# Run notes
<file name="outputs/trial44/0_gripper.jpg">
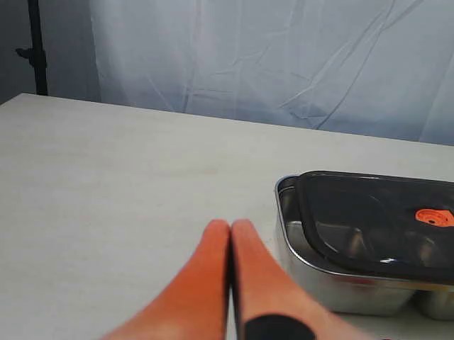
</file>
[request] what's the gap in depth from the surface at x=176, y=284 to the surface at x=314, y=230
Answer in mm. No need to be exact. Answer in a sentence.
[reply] Depth difference is 234 mm.
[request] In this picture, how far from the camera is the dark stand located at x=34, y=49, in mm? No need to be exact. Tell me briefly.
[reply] Approximately 696 mm.
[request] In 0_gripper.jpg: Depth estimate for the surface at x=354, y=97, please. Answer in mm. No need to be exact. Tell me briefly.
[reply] About 707 mm from the camera.
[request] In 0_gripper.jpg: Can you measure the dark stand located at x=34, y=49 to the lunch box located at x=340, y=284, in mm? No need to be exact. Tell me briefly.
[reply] roughly 695 mm
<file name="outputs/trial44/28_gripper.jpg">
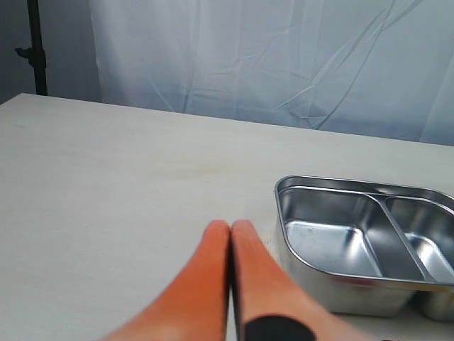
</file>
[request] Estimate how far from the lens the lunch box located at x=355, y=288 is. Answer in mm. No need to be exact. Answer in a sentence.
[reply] The camera is 297 mm from the lunch box located at x=355, y=288.
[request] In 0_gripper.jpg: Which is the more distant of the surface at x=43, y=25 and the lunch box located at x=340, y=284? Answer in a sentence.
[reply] That's the surface at x=43, y=25.
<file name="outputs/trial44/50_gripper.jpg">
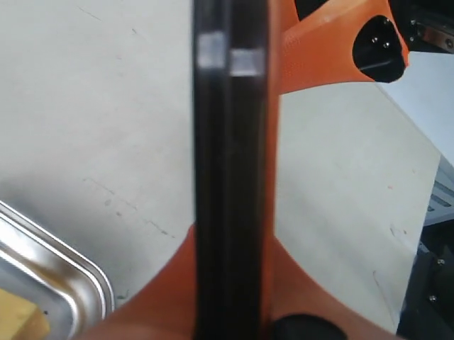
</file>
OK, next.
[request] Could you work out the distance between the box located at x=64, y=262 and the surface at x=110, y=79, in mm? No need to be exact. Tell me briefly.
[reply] approx 225 mm
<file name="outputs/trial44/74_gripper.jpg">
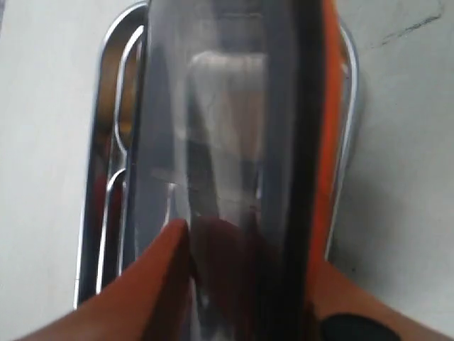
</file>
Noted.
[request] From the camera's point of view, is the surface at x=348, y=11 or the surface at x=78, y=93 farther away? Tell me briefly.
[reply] Looks like the surface at x=78, y=93.
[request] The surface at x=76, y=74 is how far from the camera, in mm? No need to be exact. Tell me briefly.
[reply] 296 mm or so.
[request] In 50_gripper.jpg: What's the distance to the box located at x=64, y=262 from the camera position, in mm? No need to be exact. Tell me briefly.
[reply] Maybe 258 mm.
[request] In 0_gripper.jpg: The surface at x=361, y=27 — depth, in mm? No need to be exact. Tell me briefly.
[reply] Somewhere near 647 mm.
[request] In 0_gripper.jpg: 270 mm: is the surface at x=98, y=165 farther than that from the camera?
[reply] Yes
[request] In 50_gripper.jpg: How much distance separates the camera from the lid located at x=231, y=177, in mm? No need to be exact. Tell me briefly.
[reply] 57 mm, roughly.
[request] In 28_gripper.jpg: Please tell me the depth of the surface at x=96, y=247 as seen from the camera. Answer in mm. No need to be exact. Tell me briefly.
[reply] About 364 mm from the camera.
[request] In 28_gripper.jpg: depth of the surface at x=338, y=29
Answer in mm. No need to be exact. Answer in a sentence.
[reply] I'd estimate 650 mm.
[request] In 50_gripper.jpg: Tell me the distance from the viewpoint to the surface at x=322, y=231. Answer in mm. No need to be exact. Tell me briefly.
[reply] Roughly 468 mm from the viewpoint.
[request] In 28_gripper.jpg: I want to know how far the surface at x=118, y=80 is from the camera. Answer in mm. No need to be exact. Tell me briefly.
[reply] Looks like 735 mm.
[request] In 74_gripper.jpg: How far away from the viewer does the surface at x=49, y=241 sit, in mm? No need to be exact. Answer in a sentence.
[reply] I'd say 336 mm.
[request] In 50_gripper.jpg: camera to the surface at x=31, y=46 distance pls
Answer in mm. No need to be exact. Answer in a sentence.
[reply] I'd say 375 mm.
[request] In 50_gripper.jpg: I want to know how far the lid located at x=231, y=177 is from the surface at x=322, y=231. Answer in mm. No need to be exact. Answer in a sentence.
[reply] That's roughly 442 mm.
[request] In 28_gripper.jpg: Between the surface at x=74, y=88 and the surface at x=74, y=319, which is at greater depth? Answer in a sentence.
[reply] The surface at x=74, y=88 is more distant.
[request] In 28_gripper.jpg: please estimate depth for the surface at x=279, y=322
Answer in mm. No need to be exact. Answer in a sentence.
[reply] It's 63 mm away.
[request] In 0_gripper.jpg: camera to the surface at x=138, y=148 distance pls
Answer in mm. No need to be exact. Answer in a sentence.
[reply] I'd say 548 mm.
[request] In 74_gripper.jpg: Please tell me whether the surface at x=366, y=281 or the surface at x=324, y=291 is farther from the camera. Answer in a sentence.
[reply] The surface at x=366, y=281 is more distant.
